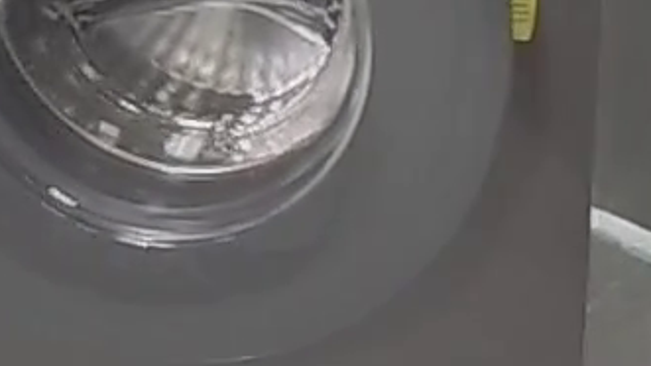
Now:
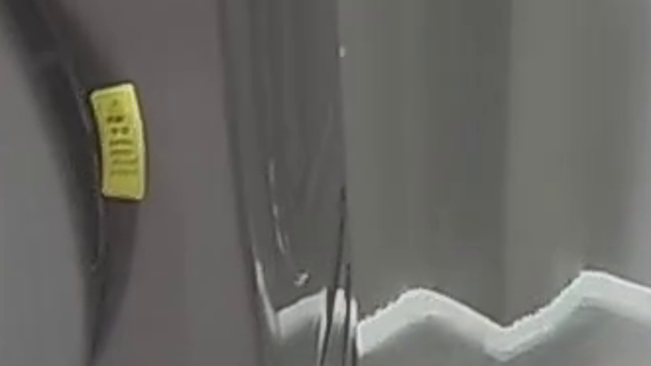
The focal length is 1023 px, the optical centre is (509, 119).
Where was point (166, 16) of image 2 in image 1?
out of view
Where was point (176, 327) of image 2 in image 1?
[534, 142]
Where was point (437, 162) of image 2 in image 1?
[603, 83]
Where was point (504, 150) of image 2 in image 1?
out of view
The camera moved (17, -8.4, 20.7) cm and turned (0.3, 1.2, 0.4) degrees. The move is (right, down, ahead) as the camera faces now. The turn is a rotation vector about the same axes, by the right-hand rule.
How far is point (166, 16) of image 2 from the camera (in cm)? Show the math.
In image 1: out of view, so can't triangulate
Depth by eye ≈ 43.0 cm
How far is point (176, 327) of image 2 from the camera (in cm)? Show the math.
In image 1: (534, 142)
Lens distortion: too large to triangulate
Depth by eye ≈ 49.3 cm
